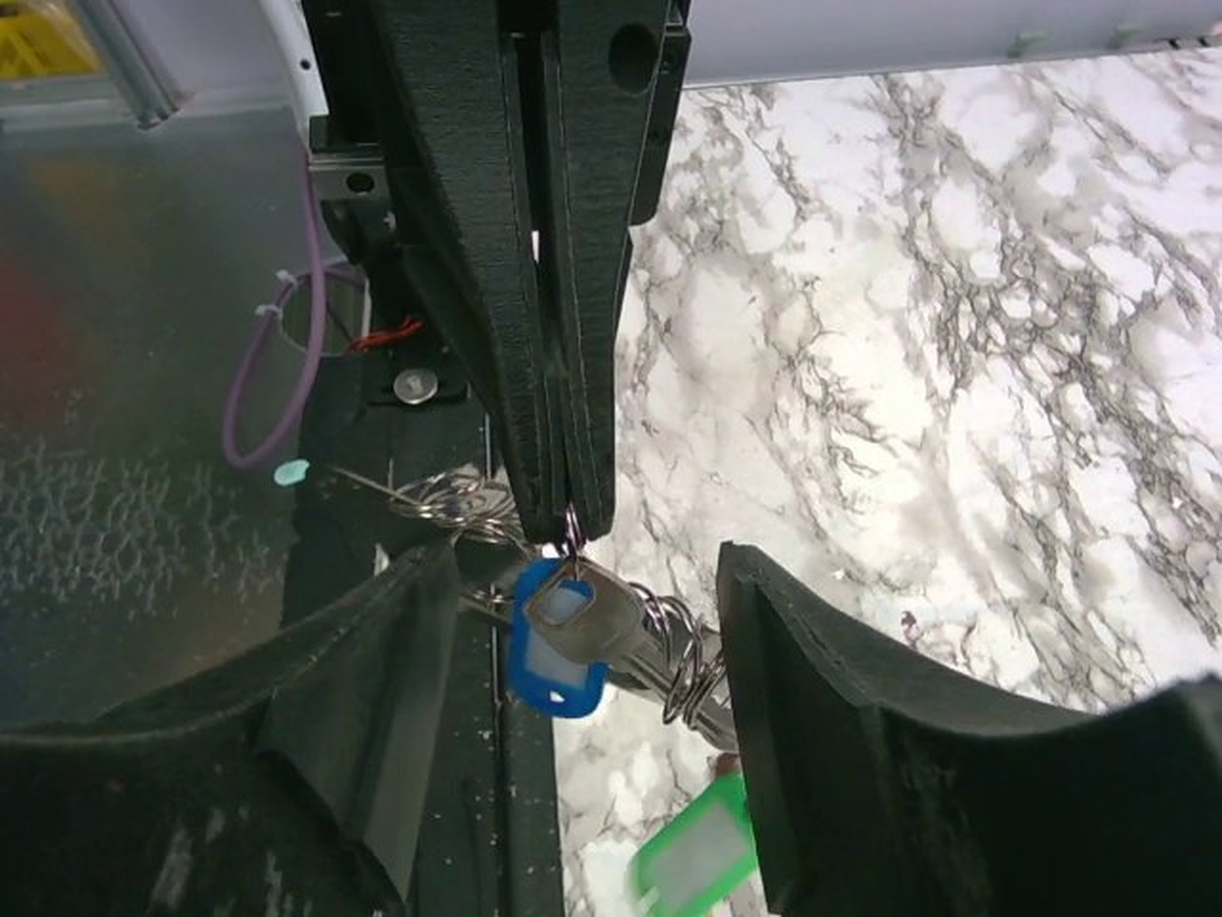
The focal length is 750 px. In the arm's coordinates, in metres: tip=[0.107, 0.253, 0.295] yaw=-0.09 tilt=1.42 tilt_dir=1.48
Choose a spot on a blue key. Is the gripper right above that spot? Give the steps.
Blue key: pixel (558, 686)
Where the gripper would land: (587, 562)
Error right in the image: about -0.006 m
Error up in the image: about -0.023 m
Image right, in the arm's axes = (cos(yaw), sin(yaw)) = (cos(-0.09), sin(-0.09)) = (0.996, -0.090)
Image up, in the arm's axes = (-sin(yaw), cos(yaw)) = (0.090, 0.996)
Move = error right * image right + error up * image up = -0.006 * (0.996, -0.090) + (-0.023) * (0.090, 0.996) = (-0.008, -0.022) m
New position = tip + move = (0.107, 0.253) + (-0.008, -0.022) = (0.099, 0.231) m
Distance to move = sqrt((-0.008)^2 + (-0.022)^2) = 0.023 m
Lined up (within 0.02 m)? 0.023 >= 0.02, so no
